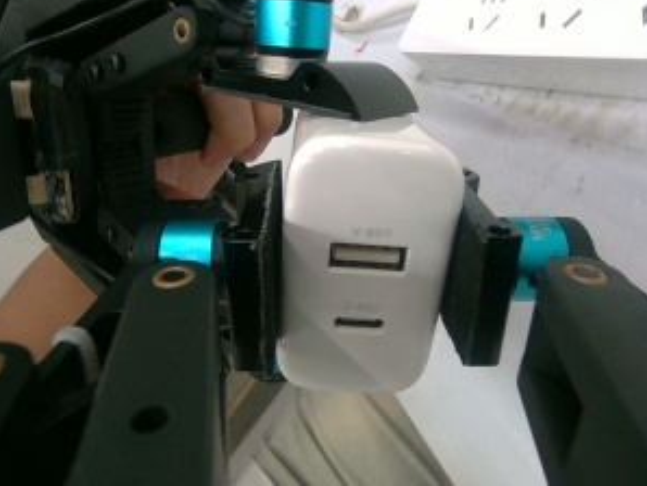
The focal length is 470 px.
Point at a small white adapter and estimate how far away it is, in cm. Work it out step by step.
Pixel: (374, 181)
Edge pixels: (282, 249), (447, 258)
Size in pixels = √((447 - 282)² + (258 - 249)²) = 165 px
Actual size ≈ 2.7 cm
Depth = focal length × actual size / size in pixels = 470 × 2.7 / 165 = 7.7 cm
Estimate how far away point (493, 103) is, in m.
0.238
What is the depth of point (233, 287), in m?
0.080
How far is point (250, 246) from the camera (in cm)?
7.7
